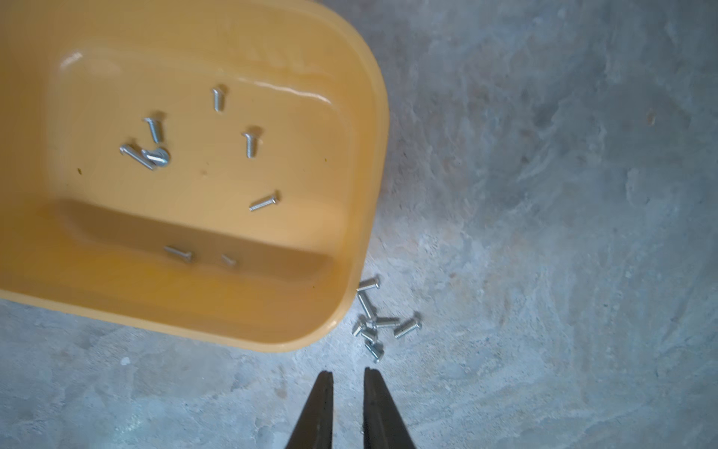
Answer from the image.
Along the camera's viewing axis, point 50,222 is 20 cm out.
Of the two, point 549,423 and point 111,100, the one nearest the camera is point 111,100.
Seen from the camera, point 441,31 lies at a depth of 17 cm.
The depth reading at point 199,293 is 18 cm.
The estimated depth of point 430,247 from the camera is 20 cm.
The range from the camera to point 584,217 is 19 cm.
